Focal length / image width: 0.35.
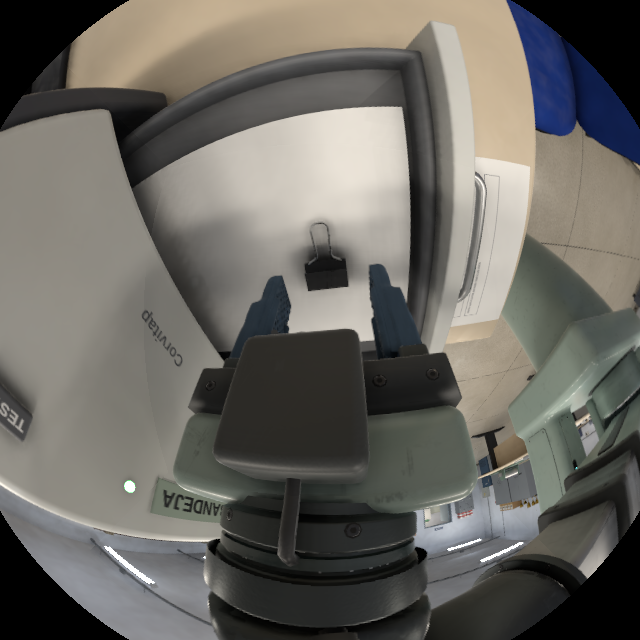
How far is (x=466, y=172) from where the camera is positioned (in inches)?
3.51

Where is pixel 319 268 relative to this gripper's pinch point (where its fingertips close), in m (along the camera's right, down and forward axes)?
(-0.006, -0.016, 0.012)

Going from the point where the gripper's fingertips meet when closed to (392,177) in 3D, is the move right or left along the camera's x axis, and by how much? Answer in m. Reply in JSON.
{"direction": "right", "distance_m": 0.044}

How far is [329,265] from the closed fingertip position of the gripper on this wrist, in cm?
2.1

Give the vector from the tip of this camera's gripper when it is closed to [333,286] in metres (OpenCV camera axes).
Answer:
(0.005, -0.002, 0.014)

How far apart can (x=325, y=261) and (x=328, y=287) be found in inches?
0.79

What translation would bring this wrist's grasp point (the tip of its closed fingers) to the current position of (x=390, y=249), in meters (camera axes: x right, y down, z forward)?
(0.050, -0.031, 0.007)

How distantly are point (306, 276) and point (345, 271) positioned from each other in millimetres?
30

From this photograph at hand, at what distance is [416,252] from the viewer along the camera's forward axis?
171 mm

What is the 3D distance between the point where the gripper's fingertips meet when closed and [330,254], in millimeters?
26

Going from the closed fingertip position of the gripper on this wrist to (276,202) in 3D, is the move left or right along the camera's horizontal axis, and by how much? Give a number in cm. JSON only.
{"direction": "left", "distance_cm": 3.6}

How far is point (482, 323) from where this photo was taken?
0.259 m

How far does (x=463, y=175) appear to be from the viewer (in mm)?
91

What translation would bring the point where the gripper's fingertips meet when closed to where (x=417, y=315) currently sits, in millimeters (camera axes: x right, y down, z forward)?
(84, 20, 37)

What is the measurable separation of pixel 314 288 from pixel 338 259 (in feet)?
0.095

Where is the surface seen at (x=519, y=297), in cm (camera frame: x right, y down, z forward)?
(49.8, -5.6, 40.3)

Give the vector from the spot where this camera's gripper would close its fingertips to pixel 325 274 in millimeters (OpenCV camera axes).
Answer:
(-1, -10, 9)

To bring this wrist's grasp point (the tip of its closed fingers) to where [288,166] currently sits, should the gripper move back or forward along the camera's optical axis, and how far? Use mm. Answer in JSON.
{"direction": "back", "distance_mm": 31}

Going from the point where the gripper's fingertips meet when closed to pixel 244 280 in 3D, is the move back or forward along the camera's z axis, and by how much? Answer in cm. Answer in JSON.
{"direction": "forward", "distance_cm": 3.2}

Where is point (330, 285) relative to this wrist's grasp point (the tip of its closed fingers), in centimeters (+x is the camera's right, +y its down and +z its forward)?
(0.3, -0.3, 1.4)
